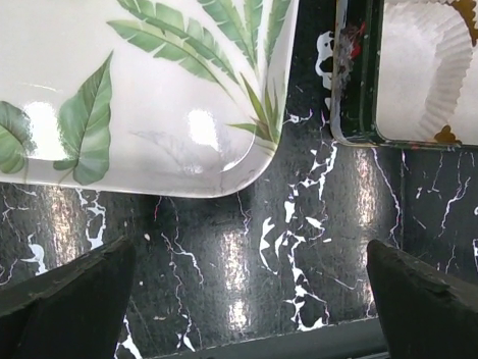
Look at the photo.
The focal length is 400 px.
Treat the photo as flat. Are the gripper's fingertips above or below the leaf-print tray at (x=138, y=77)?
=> The gripper's fingertips appear below the leaf-print tray at (x=138, y=77) in the photo.
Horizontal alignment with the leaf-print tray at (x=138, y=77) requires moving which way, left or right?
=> My answer: left.
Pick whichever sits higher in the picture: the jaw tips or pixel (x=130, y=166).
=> Pixel (x=130, y=166) is higher in the picture.
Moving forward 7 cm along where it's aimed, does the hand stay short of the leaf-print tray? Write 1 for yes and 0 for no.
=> 1
